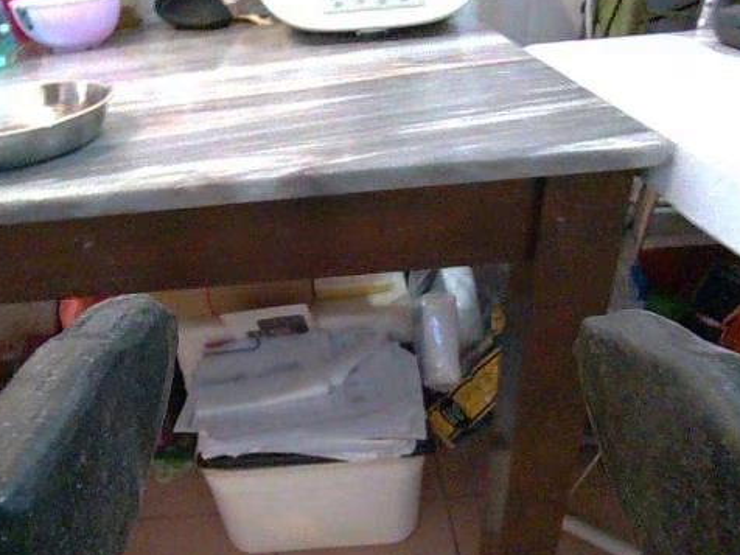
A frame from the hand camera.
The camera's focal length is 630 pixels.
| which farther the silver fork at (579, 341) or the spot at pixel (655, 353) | not in the image |
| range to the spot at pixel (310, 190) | 15.1 inches |
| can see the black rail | nope |
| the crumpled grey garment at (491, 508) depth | no crumpled grey garment in this image |
